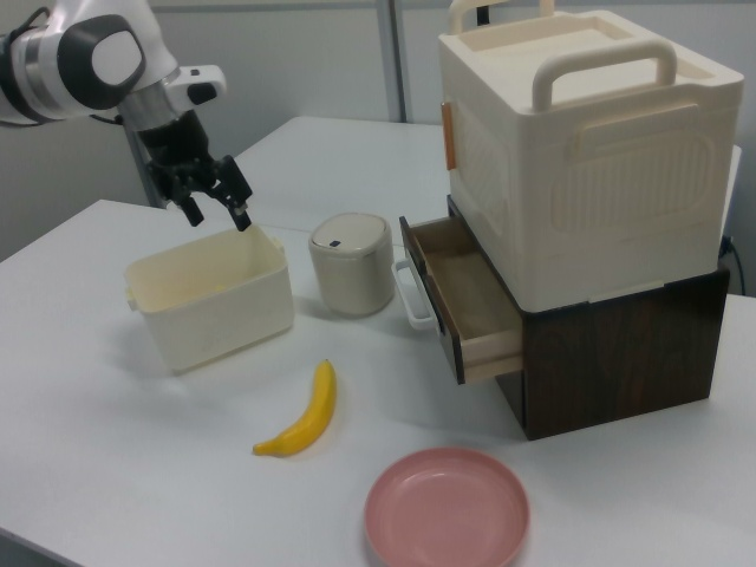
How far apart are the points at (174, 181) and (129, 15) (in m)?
0.219
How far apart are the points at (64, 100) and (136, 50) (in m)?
0.096
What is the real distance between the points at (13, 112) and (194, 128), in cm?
20.0
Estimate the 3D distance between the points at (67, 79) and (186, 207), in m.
0.288
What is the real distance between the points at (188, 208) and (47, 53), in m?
0.308
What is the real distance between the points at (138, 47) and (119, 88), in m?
0.056
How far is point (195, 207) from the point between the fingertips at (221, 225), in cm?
5.0
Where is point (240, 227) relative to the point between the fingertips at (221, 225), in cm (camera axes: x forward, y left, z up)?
-3.8, -3.3, -0.6
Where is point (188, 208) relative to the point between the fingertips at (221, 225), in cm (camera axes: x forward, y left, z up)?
0.6, 4.7, 2.3
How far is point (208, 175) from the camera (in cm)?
90.4
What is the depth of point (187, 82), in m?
0.839
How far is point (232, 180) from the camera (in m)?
0.894
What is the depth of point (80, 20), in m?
0.733
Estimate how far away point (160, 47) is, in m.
0.825
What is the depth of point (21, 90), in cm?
74.1
